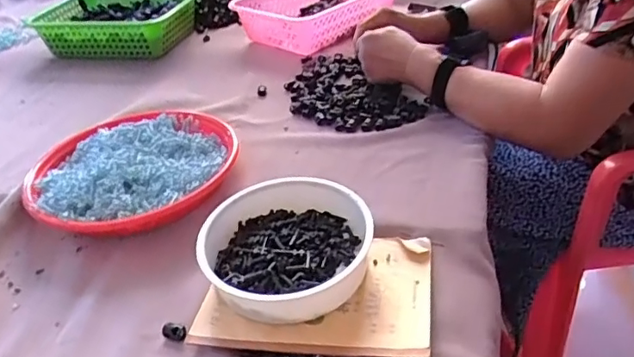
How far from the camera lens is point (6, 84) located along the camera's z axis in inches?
37.83

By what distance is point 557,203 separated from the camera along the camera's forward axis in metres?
0.814

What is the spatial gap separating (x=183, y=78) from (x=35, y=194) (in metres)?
0.426

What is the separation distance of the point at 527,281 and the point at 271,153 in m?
0.443

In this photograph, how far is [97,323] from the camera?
1.719 ft

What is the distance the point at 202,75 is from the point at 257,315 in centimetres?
62.6

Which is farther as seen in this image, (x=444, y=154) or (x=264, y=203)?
(x=444, y=154)

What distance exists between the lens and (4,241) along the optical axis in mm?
611

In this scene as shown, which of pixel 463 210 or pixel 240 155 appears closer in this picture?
pixel 463 210

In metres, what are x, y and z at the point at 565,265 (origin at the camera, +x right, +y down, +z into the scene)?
(0.374, 0.130, 0.824)

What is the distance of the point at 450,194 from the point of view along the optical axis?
61.0cm

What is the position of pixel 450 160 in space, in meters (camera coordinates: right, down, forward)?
(0.165, -0.022, 0.676)

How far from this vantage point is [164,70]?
1036mm

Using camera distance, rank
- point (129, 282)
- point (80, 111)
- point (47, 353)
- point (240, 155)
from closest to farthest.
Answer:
point (47, 353), point (129, 282), point (240, 155), point (80, 111)

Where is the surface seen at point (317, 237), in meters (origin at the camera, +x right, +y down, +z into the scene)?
(0.000, 0.059, 0.551)

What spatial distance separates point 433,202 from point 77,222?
1.252 ft

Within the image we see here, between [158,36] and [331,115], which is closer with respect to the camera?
[331,115]

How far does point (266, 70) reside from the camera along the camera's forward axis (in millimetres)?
956

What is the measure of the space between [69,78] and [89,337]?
0.621 metres

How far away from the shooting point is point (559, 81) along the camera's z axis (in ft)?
2.127

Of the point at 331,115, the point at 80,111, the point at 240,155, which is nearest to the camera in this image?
the point at 240,155

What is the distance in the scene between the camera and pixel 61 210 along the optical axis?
0.595 meters

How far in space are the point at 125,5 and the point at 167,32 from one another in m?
0.196
